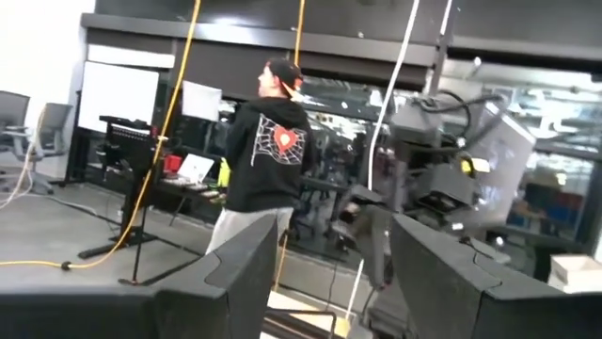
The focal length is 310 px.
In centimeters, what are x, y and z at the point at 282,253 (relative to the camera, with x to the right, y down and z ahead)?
(-23.2, 89.4, 335.5)

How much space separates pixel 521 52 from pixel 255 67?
8.115ft

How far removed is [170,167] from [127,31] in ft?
7.391

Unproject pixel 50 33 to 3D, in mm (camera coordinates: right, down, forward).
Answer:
(-3207, -1759, 3813)

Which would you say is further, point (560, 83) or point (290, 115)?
point (560, 83)

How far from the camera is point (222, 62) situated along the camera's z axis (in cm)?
340.8

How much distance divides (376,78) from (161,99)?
254.9 cm

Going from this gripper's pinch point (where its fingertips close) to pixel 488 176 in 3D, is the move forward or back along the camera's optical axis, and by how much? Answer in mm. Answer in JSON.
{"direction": "forward", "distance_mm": 806}

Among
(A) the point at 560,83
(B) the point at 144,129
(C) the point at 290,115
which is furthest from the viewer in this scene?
(A) the point at 560,83

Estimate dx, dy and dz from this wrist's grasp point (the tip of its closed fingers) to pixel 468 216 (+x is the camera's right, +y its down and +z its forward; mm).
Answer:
(498, 115, 822)

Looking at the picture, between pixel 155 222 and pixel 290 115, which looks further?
pixel 155 222

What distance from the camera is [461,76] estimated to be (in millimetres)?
2833

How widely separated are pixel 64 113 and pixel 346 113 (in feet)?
12.345

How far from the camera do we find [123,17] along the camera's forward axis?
12.620ft

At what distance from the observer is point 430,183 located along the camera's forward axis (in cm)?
33.0

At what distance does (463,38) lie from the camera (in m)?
2.651

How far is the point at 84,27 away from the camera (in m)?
4.110

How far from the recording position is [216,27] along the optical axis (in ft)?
11.081

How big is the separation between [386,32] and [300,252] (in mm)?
2482

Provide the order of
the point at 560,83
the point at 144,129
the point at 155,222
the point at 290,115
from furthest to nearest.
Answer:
1. the point at 155,222
2. the point at 560,83
3. the point at 144,129
4. the point at 290,115

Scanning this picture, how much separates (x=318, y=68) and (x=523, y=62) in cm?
182.2

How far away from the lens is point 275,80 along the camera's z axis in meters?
1.634

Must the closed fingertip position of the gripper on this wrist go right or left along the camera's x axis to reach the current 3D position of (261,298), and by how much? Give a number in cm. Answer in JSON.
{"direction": "left", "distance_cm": 2.2}

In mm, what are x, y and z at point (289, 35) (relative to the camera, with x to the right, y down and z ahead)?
(-148, -1397, 3093)

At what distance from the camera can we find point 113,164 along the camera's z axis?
2.446 m

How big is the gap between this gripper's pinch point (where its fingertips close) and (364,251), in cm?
23.7
